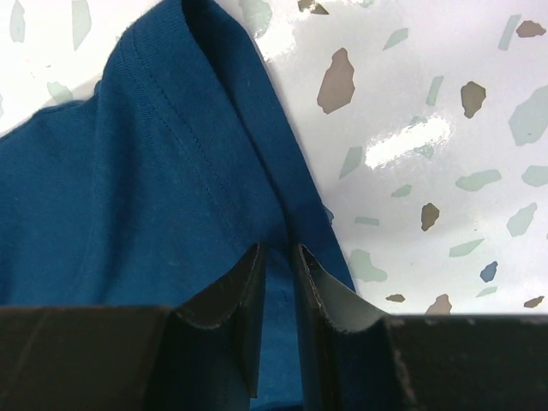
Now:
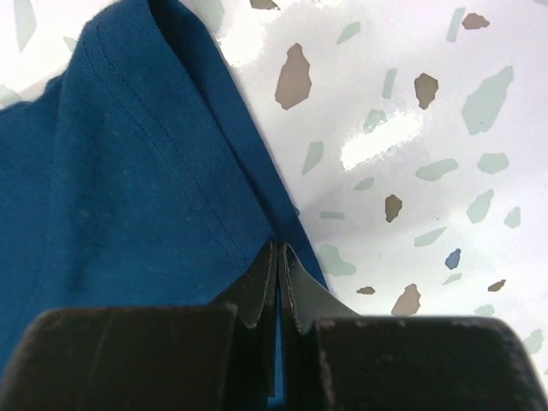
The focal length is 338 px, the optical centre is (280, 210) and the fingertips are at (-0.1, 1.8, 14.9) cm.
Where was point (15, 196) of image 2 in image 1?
[62, 189]
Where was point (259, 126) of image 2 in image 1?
[297, 130]
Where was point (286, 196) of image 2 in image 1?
[318, 199]
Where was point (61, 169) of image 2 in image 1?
[101, 162]
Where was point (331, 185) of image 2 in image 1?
[368, 191]
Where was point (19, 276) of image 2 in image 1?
[60, 264]
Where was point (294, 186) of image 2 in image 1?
[330, 190]
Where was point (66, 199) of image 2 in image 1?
[106, 191]
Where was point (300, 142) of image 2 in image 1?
[339, 147]
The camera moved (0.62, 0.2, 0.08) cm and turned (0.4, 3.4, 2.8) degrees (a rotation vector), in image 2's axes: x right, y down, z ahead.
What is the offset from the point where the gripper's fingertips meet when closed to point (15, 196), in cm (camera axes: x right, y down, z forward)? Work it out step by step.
Same point in image 1: (62, 189)
Lens distortion: small
Corrected for the turn = (62, 189) rotated by (-0.4, -3.4, -2.8) degrees = (32, 202)
Parallax in x = 32 − 15 = 17 px
Pixels from centre = 32 − 280 = -248 px
Depth = (focal length × move right − pixels from centre × move ahead) ÷ parallax = (338 × 0.62 − (-248) × 0.08) ÷ 17 = (209.56 − (-19.84)) ÷ 17 = 229.4 ÷ 17 = 13.5 cm
Right of the camera ≈ -10.8 cm
Down from the camera ≈ -0.6 cm
From the fingertips = (right, down, depth) − fingertips = (-10.8, -0.6, 13.5) − (-0.1, 1.8, 14.9) = (-10.7, -2.4, -1.4) cm
Between the fingers? no
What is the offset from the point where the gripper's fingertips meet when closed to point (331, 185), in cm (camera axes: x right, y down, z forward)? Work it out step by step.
Same point in image 1: (368, 191)
Lens distortion: small
Corrected for the turn = (368, 191) rotated by (-0.4, -3.4, -2.8) degrees = (346, 190)
Parallax in x = 346 − 331 = 15 px
Pixels from centre = 346 − 280 = 66 px
Depth = (focal length × move right − pixels from centre × move ahead) ÷ parallax = (338 × 0.62 − 66 × 0.08) ÷ 15 = (209.56 − 5.28) ÷ 15 = 204.28 ÷ 15 = 13.6 cm
Right of the camera = (x − centre x) × depth ÷ focal length = (331 − 280) × 13.6 ÷ 338 = 2.1 cm
Down from the camera = (y − centre y) × depth ÷ focal length = (185 − 210) × 13.6 ÷ 338 = -1.0 cm
From the fingertips = (right, down, depth) − fingertips = (2.1, -1.0, 13.6) − (-0.1, 1.8, 14.9) = (2.2, -2.8, -1.3) cm
Between the fingers? no
